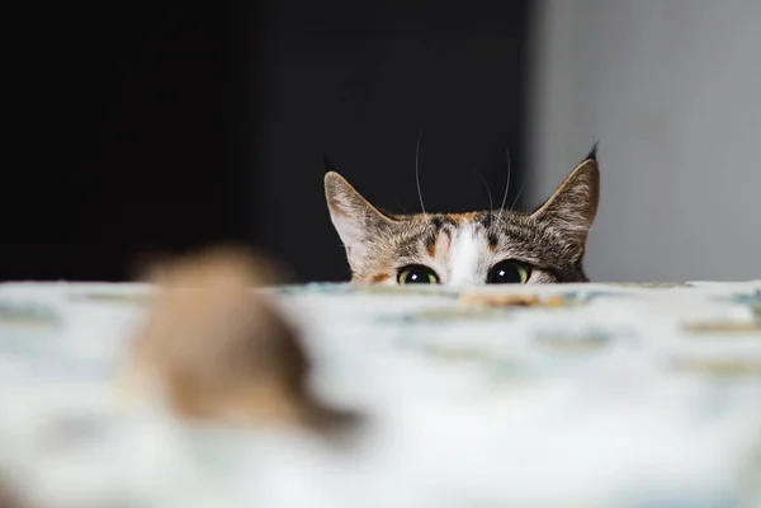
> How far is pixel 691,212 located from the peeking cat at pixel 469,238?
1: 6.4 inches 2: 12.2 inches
1
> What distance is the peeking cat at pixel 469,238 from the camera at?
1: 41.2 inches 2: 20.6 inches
2
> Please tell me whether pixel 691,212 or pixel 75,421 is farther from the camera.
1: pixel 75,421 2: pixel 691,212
2
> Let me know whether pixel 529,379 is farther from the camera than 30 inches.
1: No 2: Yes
1
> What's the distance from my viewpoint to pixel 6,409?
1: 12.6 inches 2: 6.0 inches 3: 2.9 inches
1
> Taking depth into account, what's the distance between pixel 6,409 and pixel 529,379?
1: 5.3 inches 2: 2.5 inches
1
